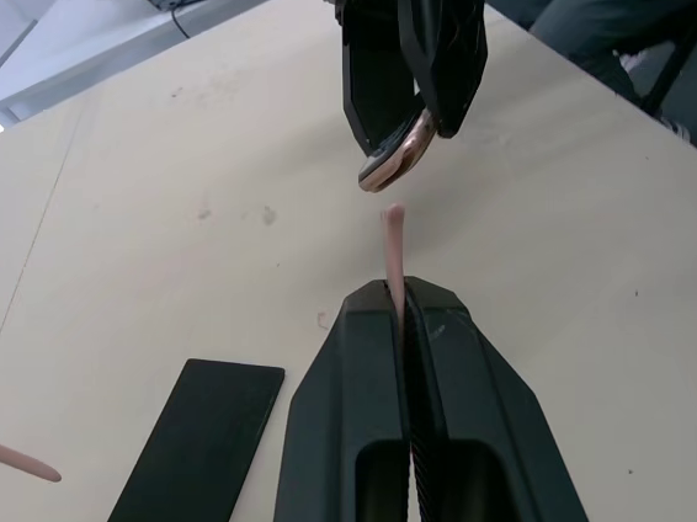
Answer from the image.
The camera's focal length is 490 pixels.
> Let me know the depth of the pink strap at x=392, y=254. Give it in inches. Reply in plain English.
Approximately 3.7 inches.
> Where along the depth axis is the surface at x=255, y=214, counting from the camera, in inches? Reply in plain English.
About 12.0 inches from the camera.
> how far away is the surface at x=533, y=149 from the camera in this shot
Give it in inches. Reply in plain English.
Close to 10.2 inches.
